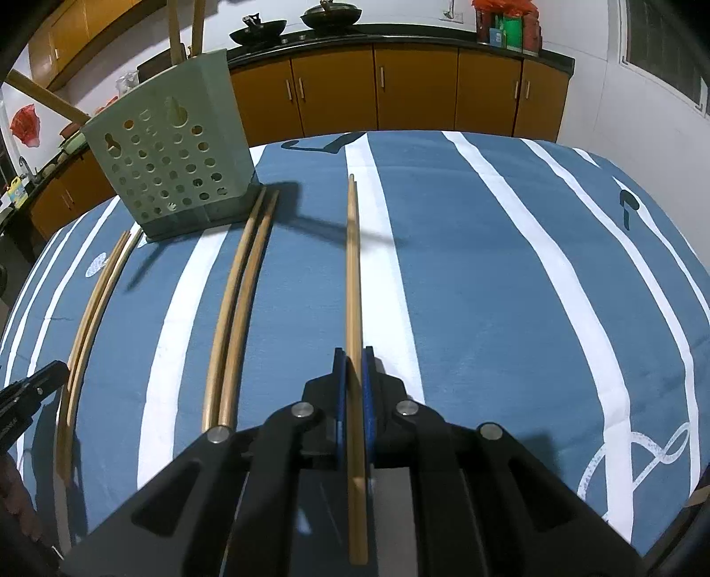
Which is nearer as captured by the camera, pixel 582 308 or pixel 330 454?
pixel 330 454

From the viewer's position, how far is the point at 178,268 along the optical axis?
19.0 cm

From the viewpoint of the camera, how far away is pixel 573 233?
0.182m

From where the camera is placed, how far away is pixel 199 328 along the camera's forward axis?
15.3cm

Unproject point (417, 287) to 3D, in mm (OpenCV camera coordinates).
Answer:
(38, -1, 160)

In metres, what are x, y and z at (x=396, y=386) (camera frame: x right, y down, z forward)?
(0.015, 0.035, 0.093)

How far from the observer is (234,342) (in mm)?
141

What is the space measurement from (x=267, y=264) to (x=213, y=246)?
6.1 centimetres

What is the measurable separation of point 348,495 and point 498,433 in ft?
0.230

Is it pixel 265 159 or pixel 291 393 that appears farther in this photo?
pixel 265 159

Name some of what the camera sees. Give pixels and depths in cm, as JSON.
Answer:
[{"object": "green holder", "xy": [171, 167], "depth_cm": 16.5}, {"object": "single chopstick", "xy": [353, 275], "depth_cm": 16.5}]

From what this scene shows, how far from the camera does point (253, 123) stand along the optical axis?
1.142 m

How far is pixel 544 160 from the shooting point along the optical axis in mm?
272

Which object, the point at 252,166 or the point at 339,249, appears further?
the point at 252,166

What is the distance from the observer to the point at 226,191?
7.75 inches

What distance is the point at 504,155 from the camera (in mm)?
275

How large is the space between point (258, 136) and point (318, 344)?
143.4 centimetres

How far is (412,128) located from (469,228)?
4.413 ft
